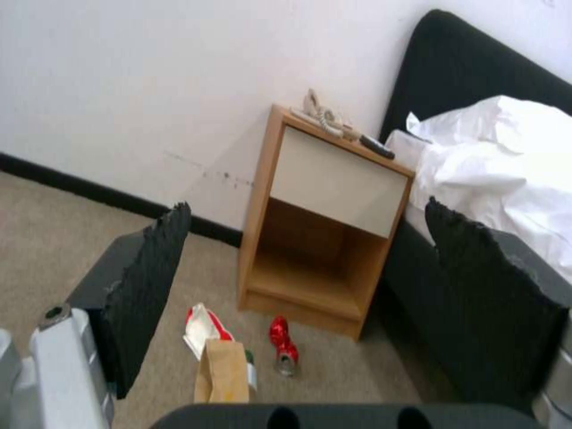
Q: how much deeper in the frame is pixel (424, 291) than pixel (114, 379)
Answer in mm. Digits only.
A: 723
Q: What's the depth of pixel (525, 225) in this frame in mm? Digits only.
A: 514
Q: For this image, determine the depth of pixel (491, 22). Answer in mm. Digits only.
A: 1072
Q: From where the camera sits, does pixel (27, 232) lie nearer than pixel (100, 159)?
A: yes
